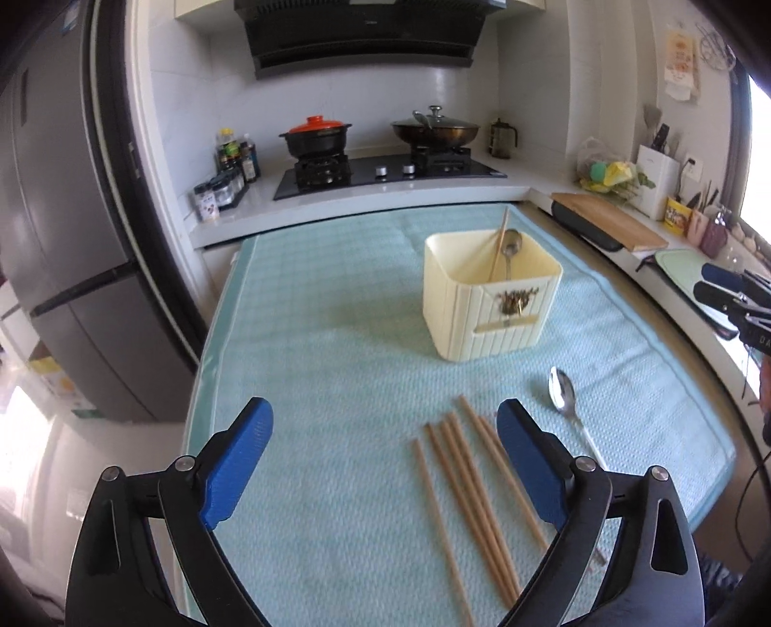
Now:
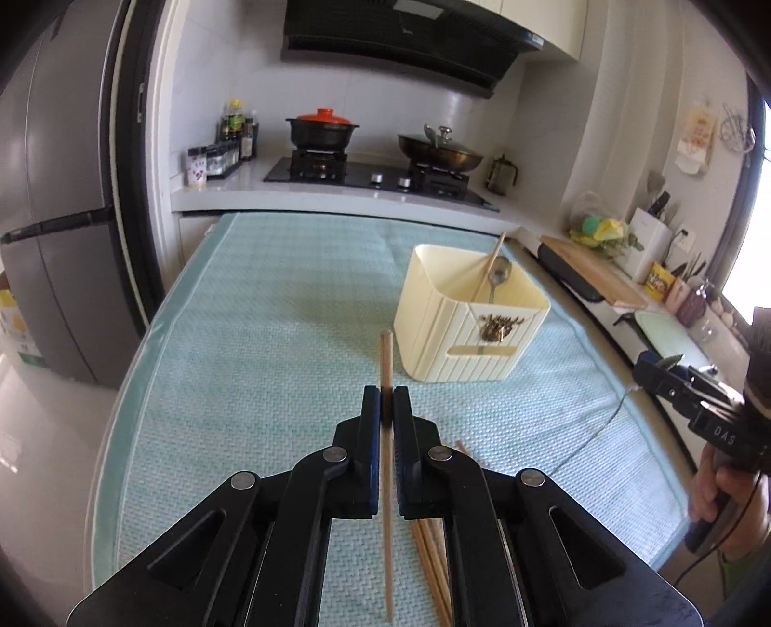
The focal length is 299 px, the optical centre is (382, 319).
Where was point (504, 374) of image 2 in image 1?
[533, 341]
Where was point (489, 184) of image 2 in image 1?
[493, 150]
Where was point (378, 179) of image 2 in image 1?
[383, 172]
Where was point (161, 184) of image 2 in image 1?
[176, 227]
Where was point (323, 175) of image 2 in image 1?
[330, 179]
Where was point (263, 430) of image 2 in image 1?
[321, 432]
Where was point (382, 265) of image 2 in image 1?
[403, 257]
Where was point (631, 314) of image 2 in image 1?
[652, 256]
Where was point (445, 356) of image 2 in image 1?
[472, 335]
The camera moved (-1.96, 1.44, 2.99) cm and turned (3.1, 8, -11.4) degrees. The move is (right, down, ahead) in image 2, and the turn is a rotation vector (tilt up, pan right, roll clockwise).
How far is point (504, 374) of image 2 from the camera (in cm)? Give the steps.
In image 1: (533, 341)
Lens distortion: too large to triangulate
Estimated depth ~ 37.9 cm
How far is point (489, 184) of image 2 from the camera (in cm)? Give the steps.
In image 1: (493, 150)
Lens distortion: too large to triangulate
Estimated depth ~ 122.2 cm
